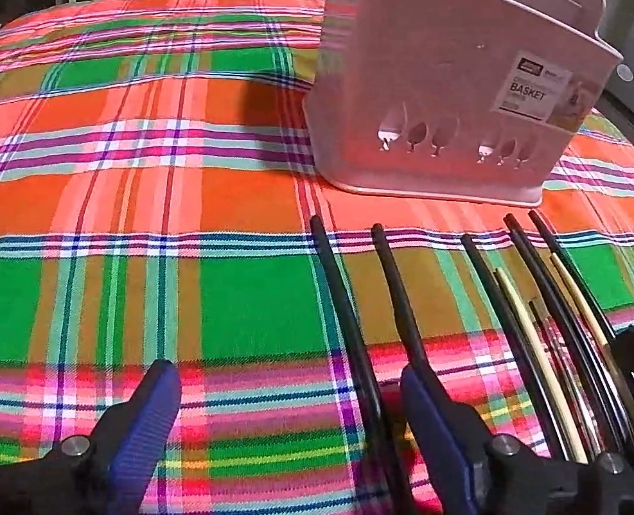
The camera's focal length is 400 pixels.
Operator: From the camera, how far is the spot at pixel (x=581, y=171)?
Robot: Looks like 0.260 metres.
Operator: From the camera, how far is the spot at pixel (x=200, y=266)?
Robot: Looks like 0.145 metres.
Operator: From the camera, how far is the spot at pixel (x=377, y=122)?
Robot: Looks like 0.169 metres.
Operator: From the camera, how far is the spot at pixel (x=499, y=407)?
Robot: Looks like 0.131 metres.
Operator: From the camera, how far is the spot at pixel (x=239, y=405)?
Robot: Looks like 0.117 metres.
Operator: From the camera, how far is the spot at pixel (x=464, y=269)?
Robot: Looks like 0.171 metres.
